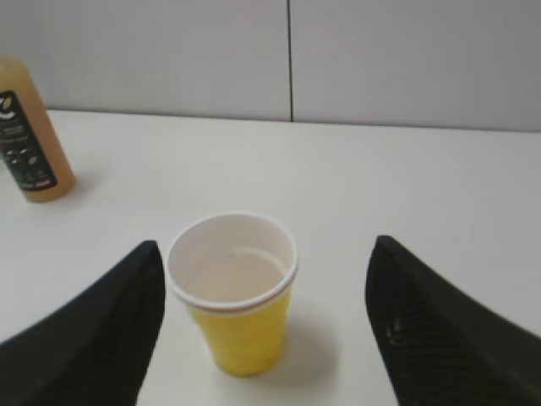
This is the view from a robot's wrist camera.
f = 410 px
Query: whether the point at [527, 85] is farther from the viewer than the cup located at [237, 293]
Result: yes
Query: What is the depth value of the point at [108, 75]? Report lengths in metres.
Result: about 0.530 m
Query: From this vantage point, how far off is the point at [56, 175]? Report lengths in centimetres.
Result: about 38.6 cm
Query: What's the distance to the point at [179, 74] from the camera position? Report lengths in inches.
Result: about 19.9 in
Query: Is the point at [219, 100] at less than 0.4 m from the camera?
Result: no
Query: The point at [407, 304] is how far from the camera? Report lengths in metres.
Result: about 0.095 m
